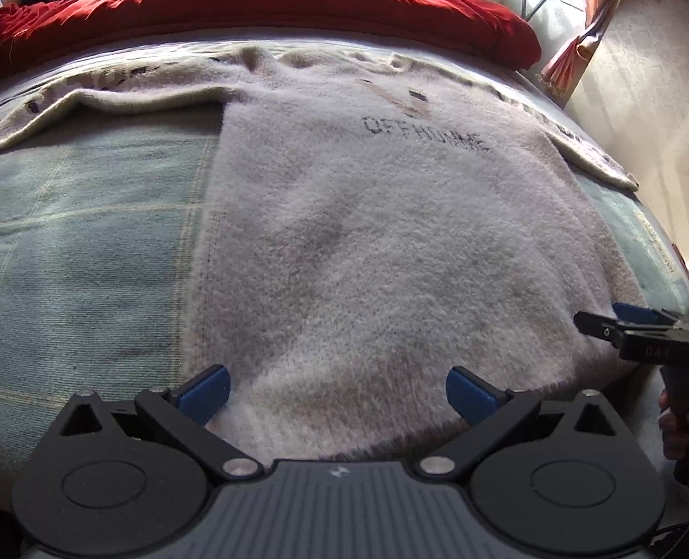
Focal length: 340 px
1. please estimate depth for the point at <497, 354>
(a) 32 cm
(b) 52 cm
(c) 19 cm
(d) 86 cm
c
2. Tell me how far into the scene the point at <166, 35> sits, measured from the camera.
(a) 25 cm
(b) 52 cm
(c) 36 cm
(d) 75 cm
b
3. Say the depth of the point at <518, 199>.
(a) 30 cm
(b) 136 cm
(c) 64 cm
(d) 14 cm
a
4. How do the point at <208, 350> and the point at <214, 93> compare, which is closer to the camera?
(a) the point at <208, 350>
(b) the point at <214, 93>
a
5. Find the depth of the point at <120, 138>.
(a) 26 cm
(b) 9 cm
(c) 44 cm
(d) 15 cm
a
6. What depth does the camera see the point at <282, 122> at?
(a) 18 cm
(b) 29 cm
(c) 11 cm
(d) 7 cm
b
7. If you measured straight from the point at <166, 35> to the point at <282, 122> with a ruler, what would you get?
(a) 104 cm
(b) 339 cm
(c) 188 cm
(d) 57 cm
d
8. Quick check: how far is the point at <214, 93> from the point at <208, 350>?
(a) 28 cm
(b) 55 cm
a
